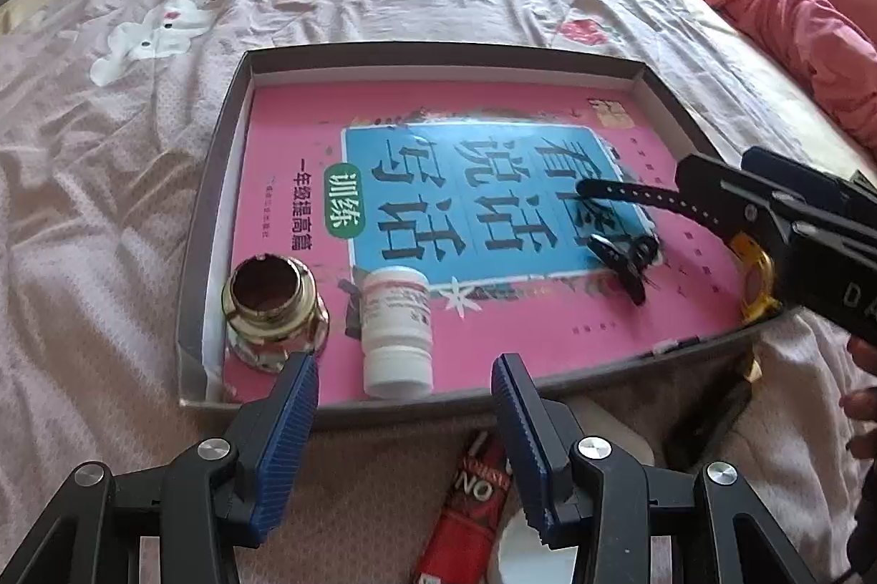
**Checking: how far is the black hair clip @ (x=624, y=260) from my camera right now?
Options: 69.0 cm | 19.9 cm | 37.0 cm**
19.9 cm

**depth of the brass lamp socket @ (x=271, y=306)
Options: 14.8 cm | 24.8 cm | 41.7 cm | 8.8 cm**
14.8 cm

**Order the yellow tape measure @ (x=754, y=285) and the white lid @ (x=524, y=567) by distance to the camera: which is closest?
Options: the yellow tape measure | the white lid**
the white lid

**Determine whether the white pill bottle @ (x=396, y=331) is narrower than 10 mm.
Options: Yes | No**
No

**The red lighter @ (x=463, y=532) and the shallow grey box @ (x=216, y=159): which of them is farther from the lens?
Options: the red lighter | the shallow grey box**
the shallow grey box

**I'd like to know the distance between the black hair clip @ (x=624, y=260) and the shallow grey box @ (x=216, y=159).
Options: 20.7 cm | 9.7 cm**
20.7 cm

